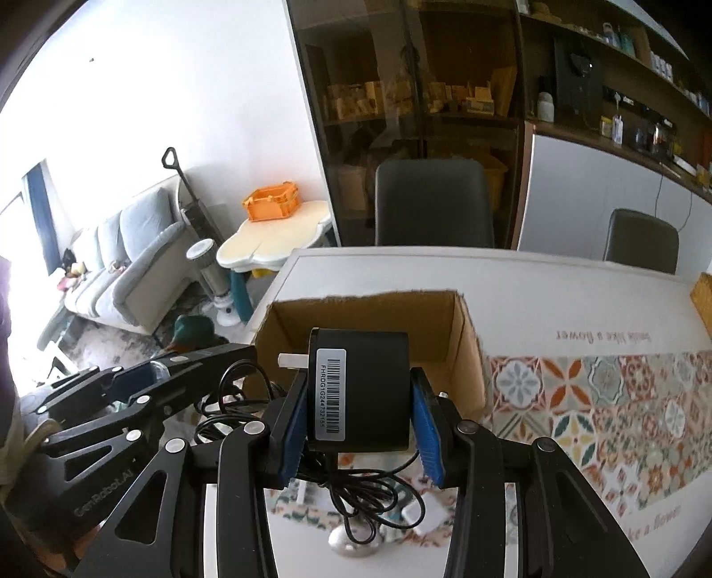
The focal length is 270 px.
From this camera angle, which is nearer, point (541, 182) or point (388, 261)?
point (388, 261)

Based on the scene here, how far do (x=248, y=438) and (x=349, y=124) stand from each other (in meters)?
1.212

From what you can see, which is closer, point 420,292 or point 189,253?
point 420,292

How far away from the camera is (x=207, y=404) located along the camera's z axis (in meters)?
0.134

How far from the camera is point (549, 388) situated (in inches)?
13.36

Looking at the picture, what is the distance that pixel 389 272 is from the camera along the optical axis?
590 millimetres

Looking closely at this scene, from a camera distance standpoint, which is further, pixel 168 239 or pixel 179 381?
pixel 168 239

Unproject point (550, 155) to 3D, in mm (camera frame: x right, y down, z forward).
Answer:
(688, -547, 703)

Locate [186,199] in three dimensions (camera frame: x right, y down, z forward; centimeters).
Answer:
(-123.0, -75.3, 155.4)

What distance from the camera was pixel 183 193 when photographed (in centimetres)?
151.1

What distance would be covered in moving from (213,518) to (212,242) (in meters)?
1.416

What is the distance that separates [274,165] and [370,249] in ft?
3.903

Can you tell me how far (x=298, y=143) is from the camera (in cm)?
132.5

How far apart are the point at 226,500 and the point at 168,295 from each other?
6.684 feet

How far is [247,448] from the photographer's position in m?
0.066

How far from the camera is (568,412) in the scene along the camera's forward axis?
0.994 ft

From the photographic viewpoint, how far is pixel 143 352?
61.13 inches

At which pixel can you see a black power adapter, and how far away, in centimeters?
(363,391), 10.3 centimeters

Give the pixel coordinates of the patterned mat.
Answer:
[601, 400]
